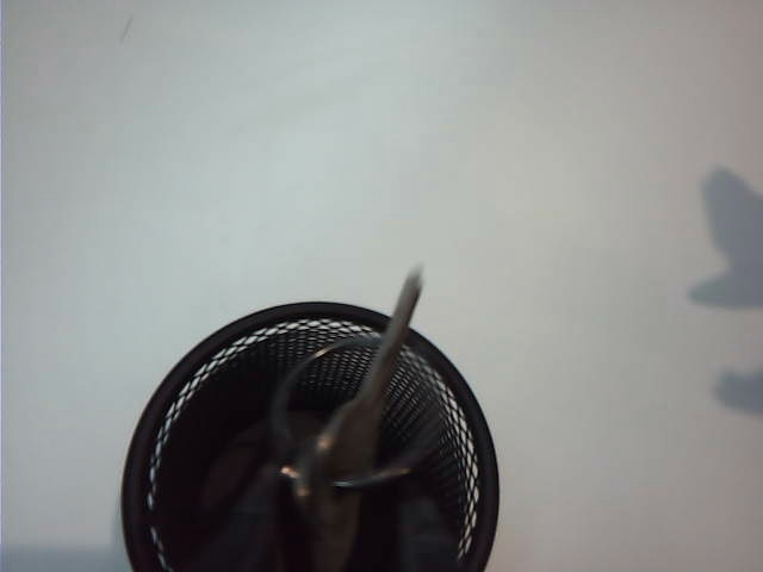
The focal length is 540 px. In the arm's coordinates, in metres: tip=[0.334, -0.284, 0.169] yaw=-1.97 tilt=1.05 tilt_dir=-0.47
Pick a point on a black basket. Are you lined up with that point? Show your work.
Black basket: at (216, 392)
Where the gripper would land if it went straight down: (317, 563)
Offset right in the picture ≈ -0.034 m
Offset up in the picture ≈ 0.037 m
Picture right, in the arm's axes = (cos(yaw), sin(yaw)) = (cos(-1.97), sin(-1.97)) = (-0.389, -0.921)
Picture up, in the arm's axes = (-sin(yaw), cos(yaw)) = (0.921, -0.389)
Move = offset right · picture right + offset up · picture up = -0.034 · (-0.389, -0.921) + 0.037 · (0.921, -0.389) = (0.047, 0.017) m
Target = tip + move = (0.334, -0.284) + (0.047, 0.017) = (0.381, -0.267) m
Length of the move = √(0.047² + 0.017²) = 0.050 m
Lined up (within 0.02 m)? 0.050 ≥ 0.02, so no
